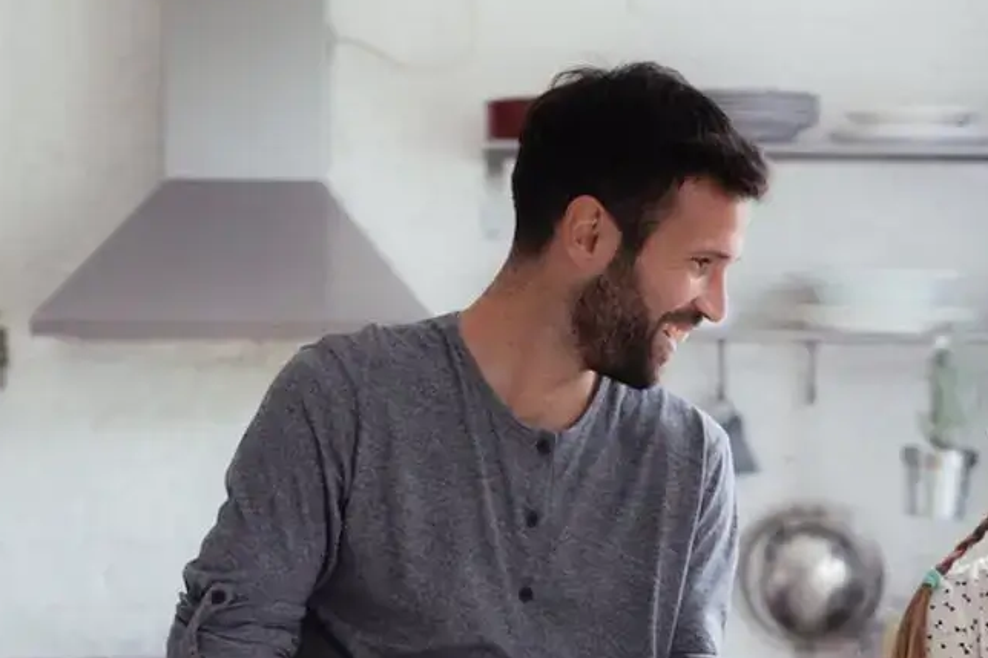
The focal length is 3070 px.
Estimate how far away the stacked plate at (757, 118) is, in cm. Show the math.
Edge pixels: (711, 98), (819, 100)
True span ≈ 17.4 cm
Span in the image = √((819 - 711)² + (100 - 98)²) = 108 px
Distance = focal length × true span / span in the image = 3070 × 17.4 / 108 = 494.6 cm
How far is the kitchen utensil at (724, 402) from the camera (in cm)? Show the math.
Edge pixels: (718, 336), (755, 474)
True span ≈ 23.8 cm
Span in the image = √((755 - 718)² + (474 - 336)²) = 143 px
Distance = focal length × true span / span in the image = 3070 × 23.8 / 143 = 511.0 cm
